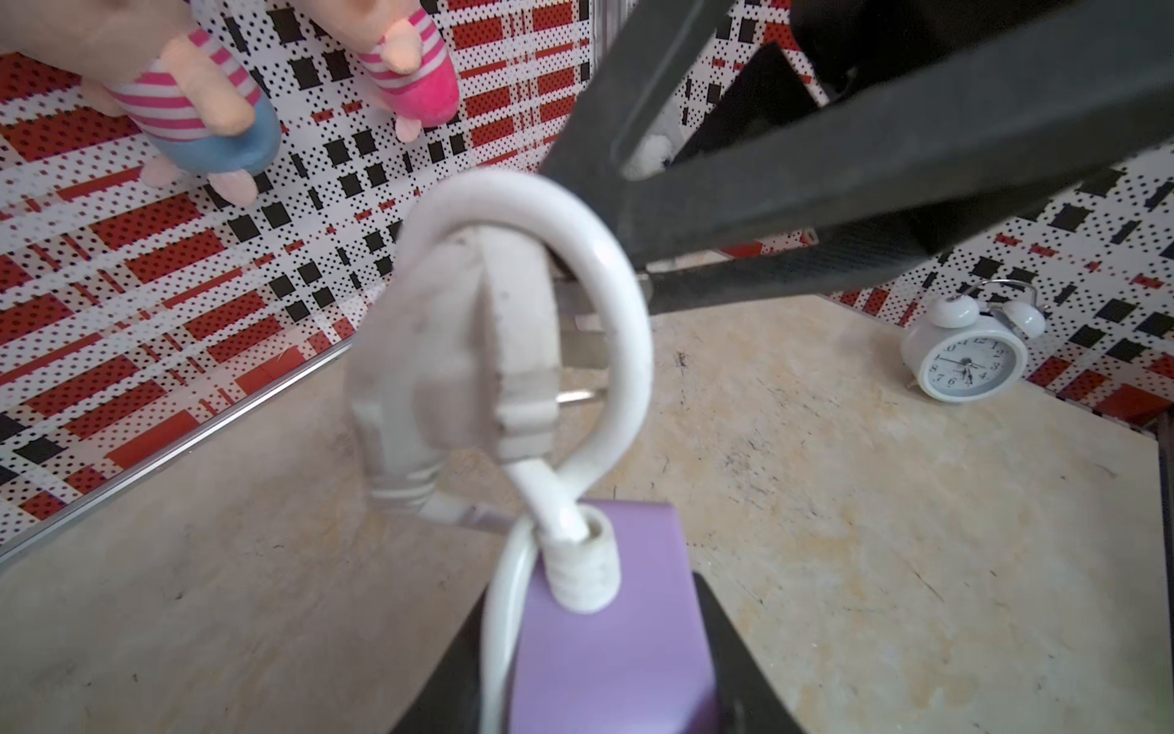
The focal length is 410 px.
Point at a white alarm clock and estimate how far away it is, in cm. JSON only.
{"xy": [963, 353], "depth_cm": 38.3}
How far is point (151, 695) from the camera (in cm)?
27.7
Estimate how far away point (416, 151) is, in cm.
49.6
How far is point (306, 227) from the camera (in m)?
0.45
